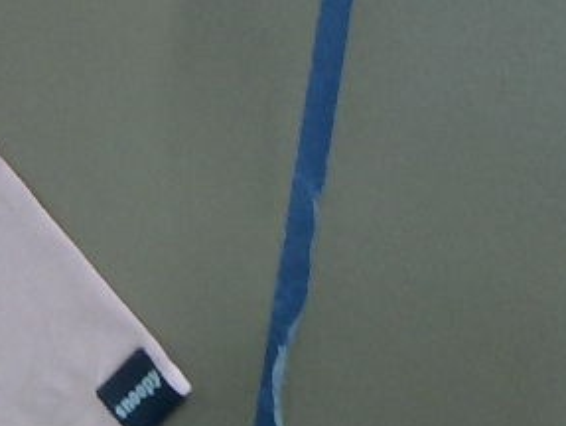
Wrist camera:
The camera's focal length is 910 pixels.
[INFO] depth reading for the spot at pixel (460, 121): 26.5 cm
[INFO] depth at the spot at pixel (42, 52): 29.5 cm
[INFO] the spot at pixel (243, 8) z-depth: 28.0 cm
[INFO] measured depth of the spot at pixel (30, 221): 29.5 cm
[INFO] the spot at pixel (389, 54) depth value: 27.0 cm
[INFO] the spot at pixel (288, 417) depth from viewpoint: 27.6 cm
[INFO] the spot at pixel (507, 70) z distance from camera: 26.2 cm
